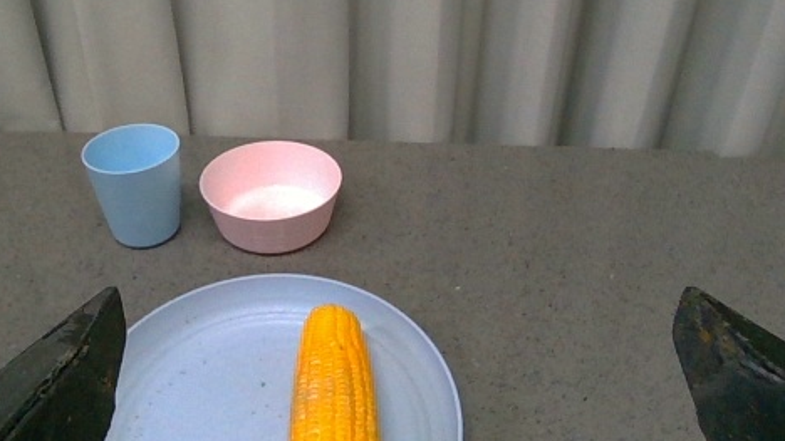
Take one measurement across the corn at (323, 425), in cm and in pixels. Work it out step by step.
Physical size ≈ 4.7 cm
Opposite edges: (291, 425), (378, 425)
Size in the image = 378 - 291 = 87 px
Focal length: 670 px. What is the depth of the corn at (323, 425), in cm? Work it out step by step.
Distance from the camera = focal length * physical size / size in the image = 670 * 4.7 / 87 = 36.2 cm
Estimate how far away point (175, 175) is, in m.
0.540
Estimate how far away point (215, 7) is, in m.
0.649
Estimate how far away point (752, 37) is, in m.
0.628
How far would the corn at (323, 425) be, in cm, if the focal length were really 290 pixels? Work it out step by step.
Distance from the camera = focal length * physical size / size in the image = 290 * 4.7 / 87 = 15.7 cm
